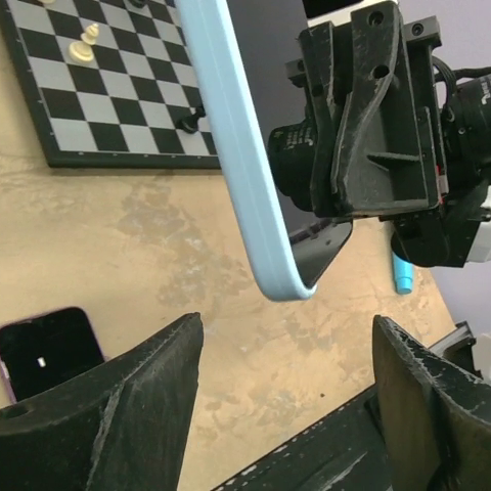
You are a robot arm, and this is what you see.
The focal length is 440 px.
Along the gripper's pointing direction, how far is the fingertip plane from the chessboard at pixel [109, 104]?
about 35.0 cm
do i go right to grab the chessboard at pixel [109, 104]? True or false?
false
